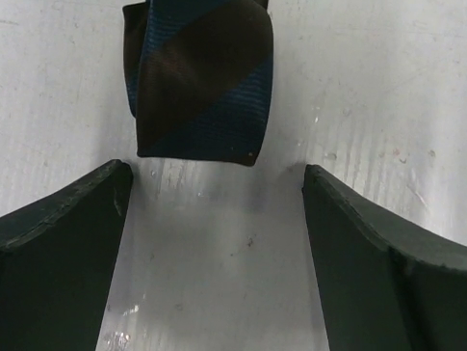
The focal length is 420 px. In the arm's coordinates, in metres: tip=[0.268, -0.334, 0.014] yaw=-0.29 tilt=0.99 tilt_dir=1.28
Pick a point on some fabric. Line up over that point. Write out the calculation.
Fabric: at (198, 32)
Going straight down, the gripper lands at: (214, 172)
Offset right in the picture ≈ -0.003 m
Offset up in the picture ≈ 0.039 m
Picture right, in the arm's axes = (cos(yaw), sin(yaw)) = (cos(-0.29), sin(-0.29)) = (0.958, -0.286)
Picture up, in the arm's axes = (-sin(yaw), cos(yaw)) = (0.286, 0.958)
Move = offset right × picture right + offset up × picture up = -0.003 × (0.958, -0.286) + 0.039 × (0.286, 0.958) = (0.008, 0.038) m
New position = tip + move = (0.268, -0.334) + (0.008, 0.038) = (0.276, -0.296) m
Length of the move = √(0.008² + 0.038²) = 0.039 m
Already lined up (within 0.02 m)? 0.039 ≥ 0.02, so no
